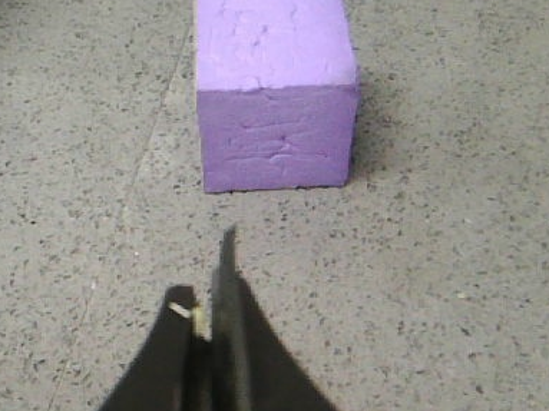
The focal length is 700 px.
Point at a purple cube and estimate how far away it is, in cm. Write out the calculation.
Position in the image: (278, 82)
Edges: (196, 90), (356, 84)
Size in the image = sqrt((356 - 196)**2 + (90 - 84)**2) = 160 px
True size ~ 5.6 cm
Distance = focal length * true size / size in the image = 700 * 5.6 / 160 = 24.5 cm
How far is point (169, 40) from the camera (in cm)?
35.7
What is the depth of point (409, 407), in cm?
22.9
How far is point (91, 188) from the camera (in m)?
0.298
